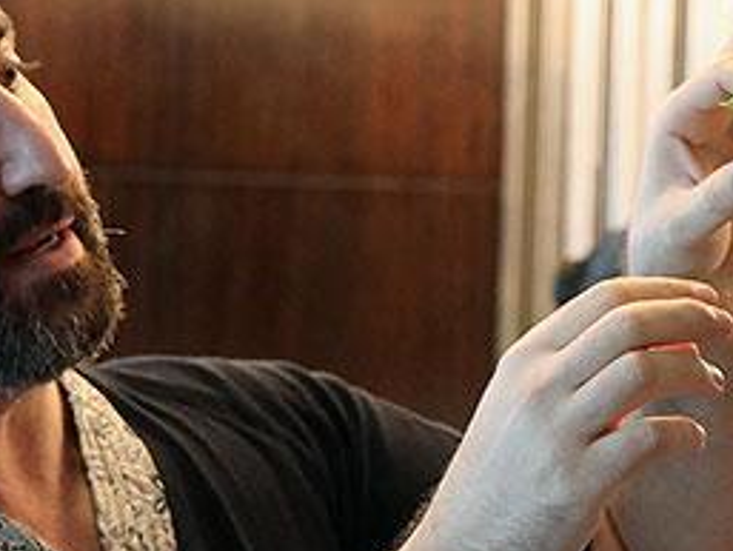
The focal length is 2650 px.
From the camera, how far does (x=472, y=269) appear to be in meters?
6.12

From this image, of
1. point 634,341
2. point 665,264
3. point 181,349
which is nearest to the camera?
point 634,341

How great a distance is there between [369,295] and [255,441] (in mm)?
4024

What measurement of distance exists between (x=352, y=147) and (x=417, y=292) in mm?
364

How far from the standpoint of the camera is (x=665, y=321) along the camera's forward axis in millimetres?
1526

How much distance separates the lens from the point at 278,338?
6099mm

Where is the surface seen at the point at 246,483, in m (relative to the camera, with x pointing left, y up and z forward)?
(0.09, -0.16, 2.03)

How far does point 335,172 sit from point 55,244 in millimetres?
4129

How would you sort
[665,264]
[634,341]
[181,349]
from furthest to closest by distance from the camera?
[181,349]
[665,264]
[634,341]

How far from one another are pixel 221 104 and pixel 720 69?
14.0 feet

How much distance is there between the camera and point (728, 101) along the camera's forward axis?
1790 millimetres

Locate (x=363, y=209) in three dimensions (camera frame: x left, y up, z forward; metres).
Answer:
(0.01, 0.15, 6.10)

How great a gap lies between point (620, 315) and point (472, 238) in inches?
181

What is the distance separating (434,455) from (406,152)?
400 cm

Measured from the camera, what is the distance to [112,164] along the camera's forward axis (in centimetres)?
605

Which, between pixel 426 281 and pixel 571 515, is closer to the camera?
pixel 571 515

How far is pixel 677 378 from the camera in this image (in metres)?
1.52

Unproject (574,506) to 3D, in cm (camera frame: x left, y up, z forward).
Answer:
(-12, -13, 152)

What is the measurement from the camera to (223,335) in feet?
20.0

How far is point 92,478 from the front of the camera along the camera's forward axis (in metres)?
1.96

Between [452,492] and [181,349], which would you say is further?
[181,349]

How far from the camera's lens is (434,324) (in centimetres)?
611

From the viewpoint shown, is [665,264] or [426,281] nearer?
[665,264]
